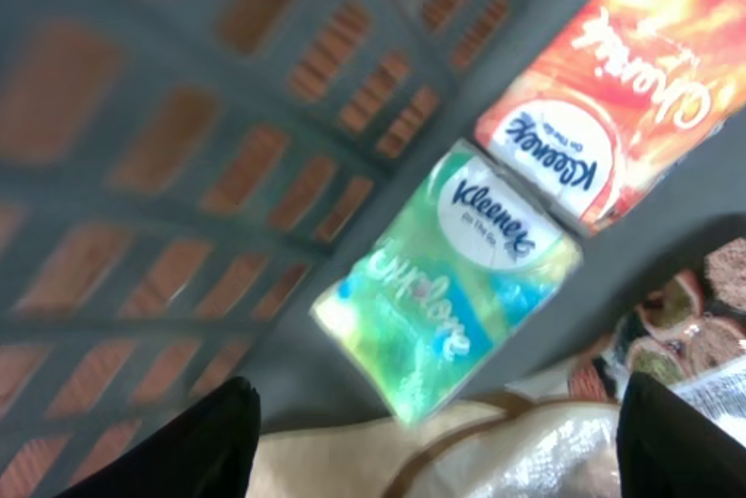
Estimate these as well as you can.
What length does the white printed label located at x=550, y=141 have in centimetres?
3
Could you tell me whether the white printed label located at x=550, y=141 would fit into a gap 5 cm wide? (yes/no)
yes
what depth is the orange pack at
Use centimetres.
13
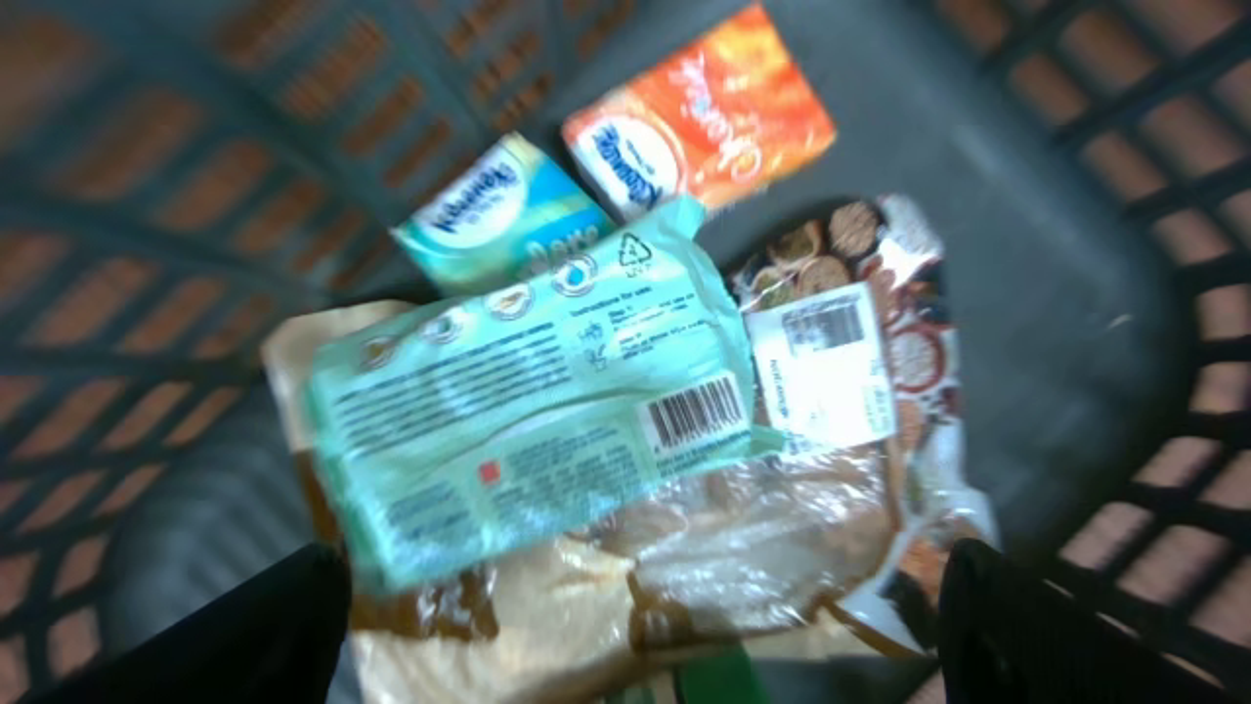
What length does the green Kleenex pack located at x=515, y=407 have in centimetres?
13
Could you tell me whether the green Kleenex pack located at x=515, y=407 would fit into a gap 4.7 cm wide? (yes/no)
no
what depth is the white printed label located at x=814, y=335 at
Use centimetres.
20
